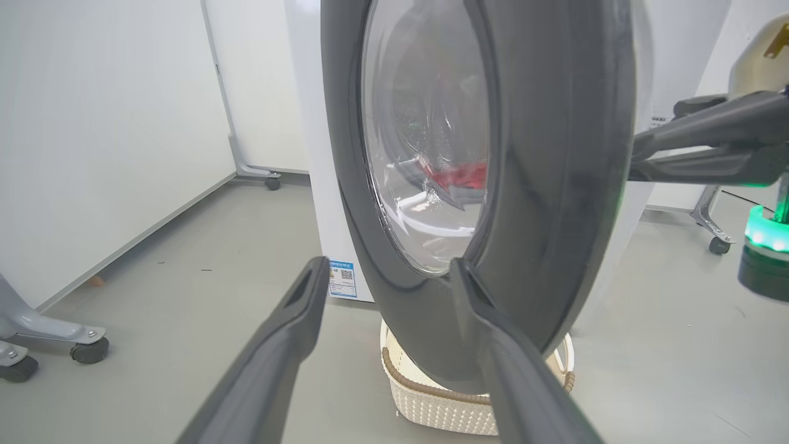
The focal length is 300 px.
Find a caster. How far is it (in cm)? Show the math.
Pixel: (89, 353)
Edges: (72, 356), (107, 348)
Size in the image = √((107 − 72)² + (356 − 348)²) = 36 px
True size ≈ 6.3 cm
Distance from the camera = focal length × true size / size in the image = 300 × 6.3 / 36 = 52.5 cm
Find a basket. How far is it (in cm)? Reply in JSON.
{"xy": [436, 407], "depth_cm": 42.3}
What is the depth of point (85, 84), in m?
0.652
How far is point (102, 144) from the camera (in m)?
0.714
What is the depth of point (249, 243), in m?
0.939
